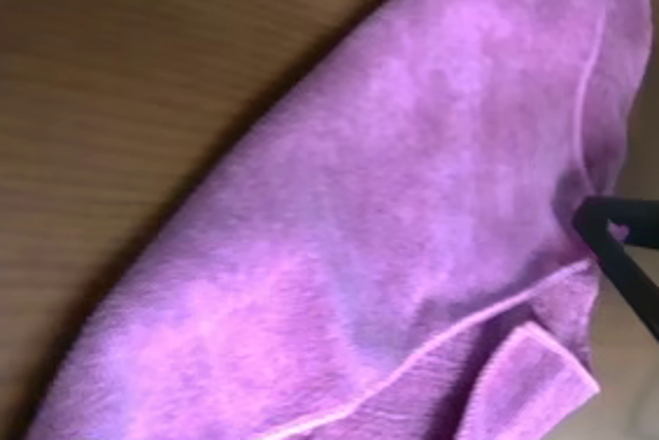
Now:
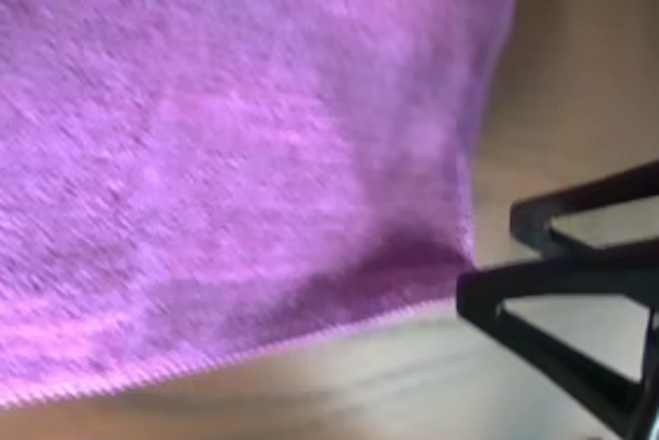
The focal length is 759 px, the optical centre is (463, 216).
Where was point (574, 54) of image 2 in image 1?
hidden
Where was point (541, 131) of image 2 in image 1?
hidden
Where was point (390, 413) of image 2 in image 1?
out of view
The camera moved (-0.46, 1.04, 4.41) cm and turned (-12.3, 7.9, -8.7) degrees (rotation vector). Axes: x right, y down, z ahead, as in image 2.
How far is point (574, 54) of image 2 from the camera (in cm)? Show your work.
In image 1: hidden, so can't triangulate
Depth by eye: about 38.3 cm
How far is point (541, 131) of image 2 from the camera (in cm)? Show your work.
In image 1: hidden, so can't triangulate
Depth by eye: about 37.2 cm
